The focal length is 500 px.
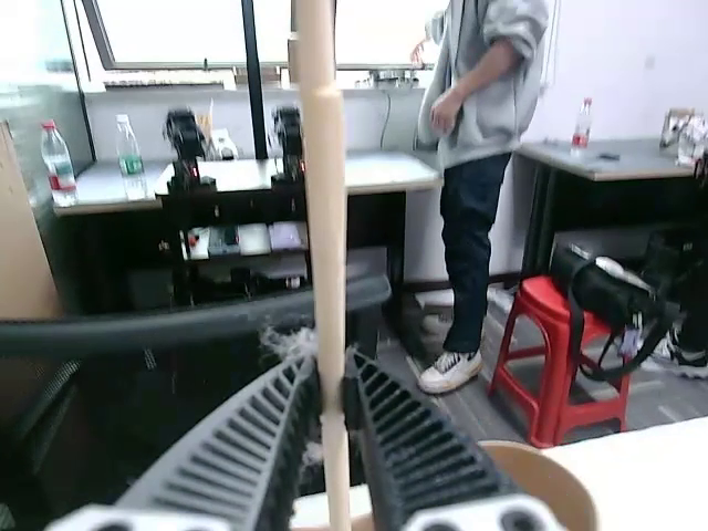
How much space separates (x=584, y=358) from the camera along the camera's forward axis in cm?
148.7

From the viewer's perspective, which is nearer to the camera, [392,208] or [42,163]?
[42,163]

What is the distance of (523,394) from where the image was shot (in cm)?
159.6

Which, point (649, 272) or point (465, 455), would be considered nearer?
point (465, 455)

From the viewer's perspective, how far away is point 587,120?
243.8cm

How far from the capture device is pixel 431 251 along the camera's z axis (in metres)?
2.62

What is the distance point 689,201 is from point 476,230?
1400 mm

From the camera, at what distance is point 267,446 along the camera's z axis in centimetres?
9.2

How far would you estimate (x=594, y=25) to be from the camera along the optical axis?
2.40m

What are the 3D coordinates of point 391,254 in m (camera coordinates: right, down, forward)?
(0.226, -0.020, 2.374)

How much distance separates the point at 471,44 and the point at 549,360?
968mm

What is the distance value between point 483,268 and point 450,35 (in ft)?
2.56

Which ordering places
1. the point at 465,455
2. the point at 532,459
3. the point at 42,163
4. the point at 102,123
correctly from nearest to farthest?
the point at 465,455 → the point at 532,459 → the point at 42,163 → the point at 102,123

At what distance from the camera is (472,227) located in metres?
1.74

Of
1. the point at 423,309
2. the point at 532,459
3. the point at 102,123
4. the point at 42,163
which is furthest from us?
the point at 423,309

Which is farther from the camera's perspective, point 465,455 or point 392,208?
point 392,208

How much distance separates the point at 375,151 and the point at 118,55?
1.09m

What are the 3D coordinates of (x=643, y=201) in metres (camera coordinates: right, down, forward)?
(1.465, -0.280, 2.467)

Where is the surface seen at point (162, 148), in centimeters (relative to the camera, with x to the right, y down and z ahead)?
(-71.7, -43.7, 199.3)

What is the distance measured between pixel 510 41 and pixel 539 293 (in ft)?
2.47

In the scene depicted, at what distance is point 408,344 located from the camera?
217.8 cm

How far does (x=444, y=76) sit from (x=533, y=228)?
116.6cm

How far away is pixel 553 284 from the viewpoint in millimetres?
1645
